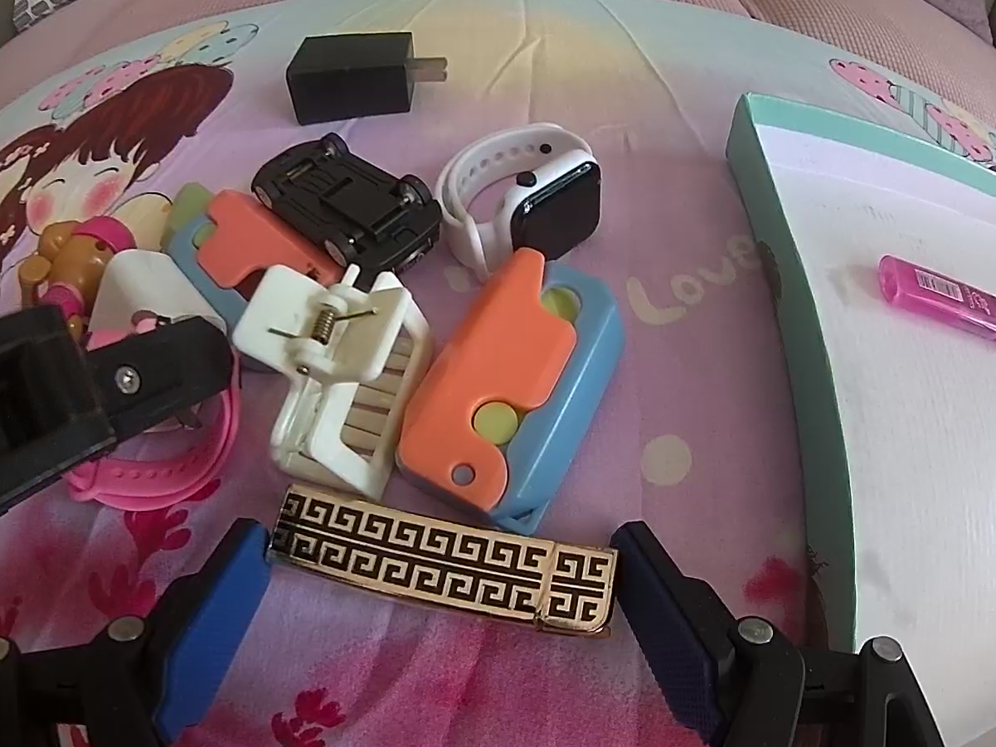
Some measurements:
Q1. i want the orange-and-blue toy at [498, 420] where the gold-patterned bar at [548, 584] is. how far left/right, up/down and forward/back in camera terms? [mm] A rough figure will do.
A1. Right by 9 mm / down by 34 mm / back by 17 mm.

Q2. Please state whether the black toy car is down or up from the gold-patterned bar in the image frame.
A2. Up.

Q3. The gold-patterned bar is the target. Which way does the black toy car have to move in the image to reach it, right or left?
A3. Right.

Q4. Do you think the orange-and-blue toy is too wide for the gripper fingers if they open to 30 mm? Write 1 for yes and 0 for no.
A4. 1

